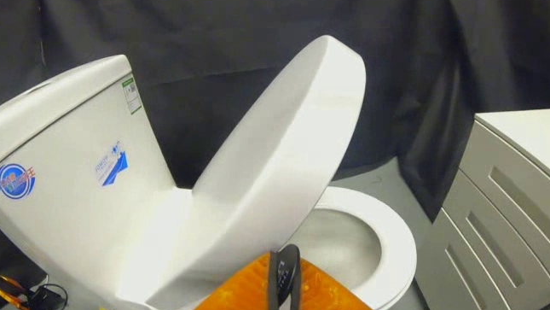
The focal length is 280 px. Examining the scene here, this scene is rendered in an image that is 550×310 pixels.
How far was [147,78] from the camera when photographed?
92.7cm

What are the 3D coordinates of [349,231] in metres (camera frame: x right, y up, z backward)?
(0.124, -0.149, -0.448)

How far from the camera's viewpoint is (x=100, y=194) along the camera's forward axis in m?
0.293

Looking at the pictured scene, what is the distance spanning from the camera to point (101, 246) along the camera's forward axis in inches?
10.94

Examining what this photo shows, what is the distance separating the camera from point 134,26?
0.828 m

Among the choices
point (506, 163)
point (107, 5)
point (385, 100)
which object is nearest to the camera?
point (506, 163)

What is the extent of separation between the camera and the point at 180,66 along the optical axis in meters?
0.924

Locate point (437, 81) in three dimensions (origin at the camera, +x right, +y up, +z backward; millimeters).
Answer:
(654, 335, -959)

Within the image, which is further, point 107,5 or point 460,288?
point 107,5

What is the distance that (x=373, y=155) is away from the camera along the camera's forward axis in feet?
4.065

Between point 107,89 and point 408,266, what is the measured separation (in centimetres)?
48.6

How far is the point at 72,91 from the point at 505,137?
1.878ft

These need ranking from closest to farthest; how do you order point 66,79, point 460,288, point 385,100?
point 66,79 → point 460,288 → point 385,100

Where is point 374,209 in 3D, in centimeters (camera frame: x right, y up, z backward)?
(16.0, -10.3, -42.5)

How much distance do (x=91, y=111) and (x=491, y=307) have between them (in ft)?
2.287

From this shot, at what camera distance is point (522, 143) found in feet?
0.909

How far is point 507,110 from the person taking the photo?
69.4 centimetres

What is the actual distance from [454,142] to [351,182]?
497 mm

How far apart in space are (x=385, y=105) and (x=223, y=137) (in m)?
0.689

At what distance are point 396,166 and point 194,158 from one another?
3.034 feet

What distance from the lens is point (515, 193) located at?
28.6cm

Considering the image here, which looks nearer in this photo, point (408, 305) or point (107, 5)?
point (408, 305)

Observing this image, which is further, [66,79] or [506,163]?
[506,163]
